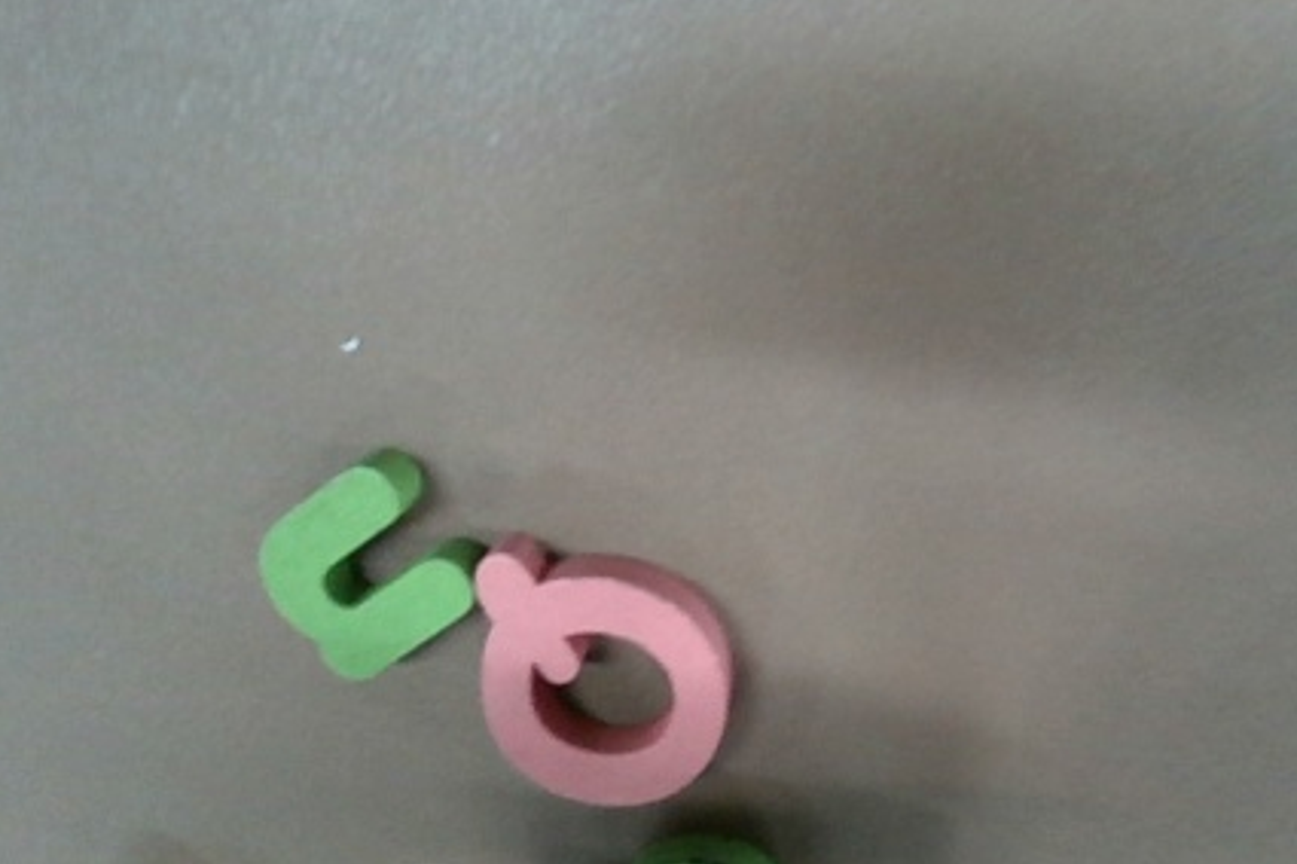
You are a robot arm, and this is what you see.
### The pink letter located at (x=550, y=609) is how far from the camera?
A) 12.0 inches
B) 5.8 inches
B) 5.8 inches

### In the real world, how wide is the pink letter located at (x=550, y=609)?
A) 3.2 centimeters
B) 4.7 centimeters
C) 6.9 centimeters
A) 3.2 centimeters

